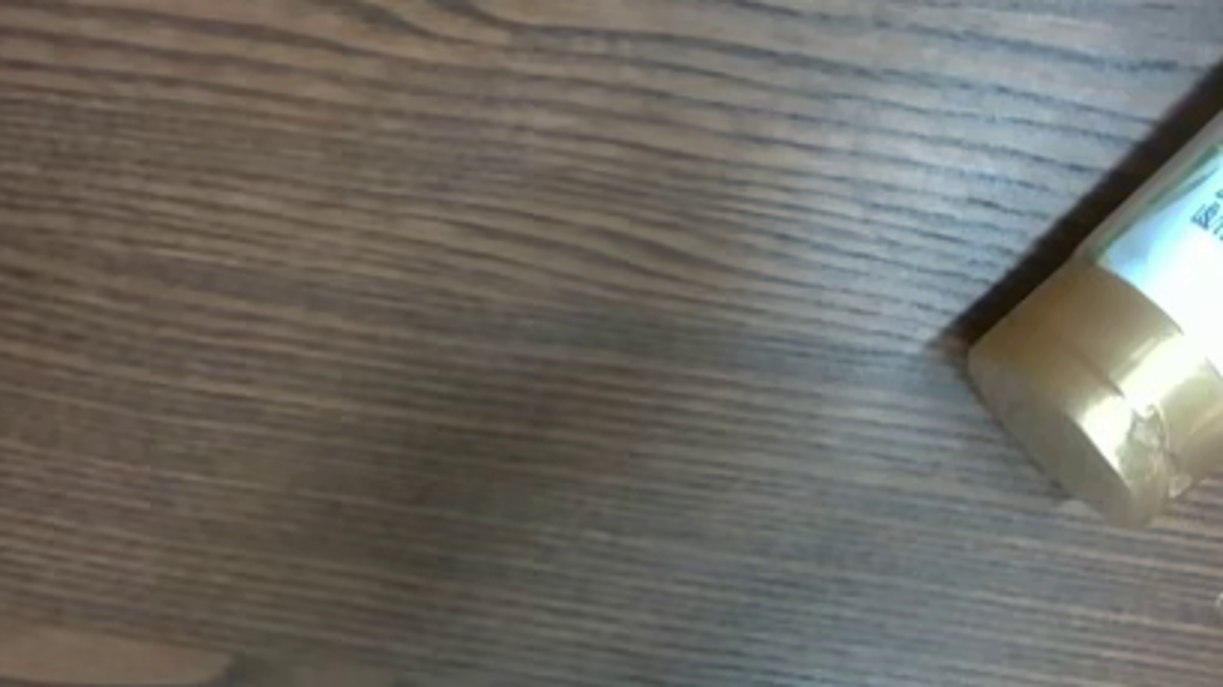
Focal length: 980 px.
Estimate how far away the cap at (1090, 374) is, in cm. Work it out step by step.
True size ≈ 4.4 cm
Opposite edges: (1023, 307), (1197, 481)
Apparent size = √((1197 - 1023)² + (481 - 307)²) = 246 px
Distance = focal length × true size / apparent size = 980 × 4.4 / 246 = 17.5 cm
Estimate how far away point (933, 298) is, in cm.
21.5
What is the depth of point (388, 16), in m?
0.208
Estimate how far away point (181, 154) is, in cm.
21.4
